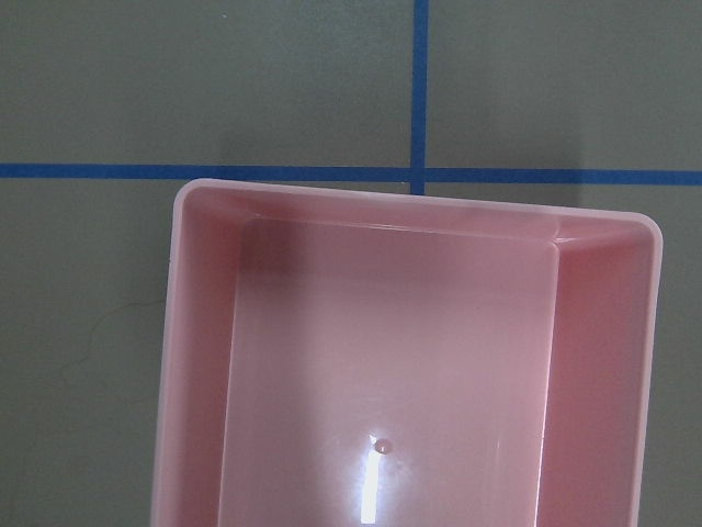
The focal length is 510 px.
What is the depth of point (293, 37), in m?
0.354
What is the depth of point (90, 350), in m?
0.360
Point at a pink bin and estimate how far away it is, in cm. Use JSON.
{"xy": [386, 361], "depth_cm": 35.3}
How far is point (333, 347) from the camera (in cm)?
35.3
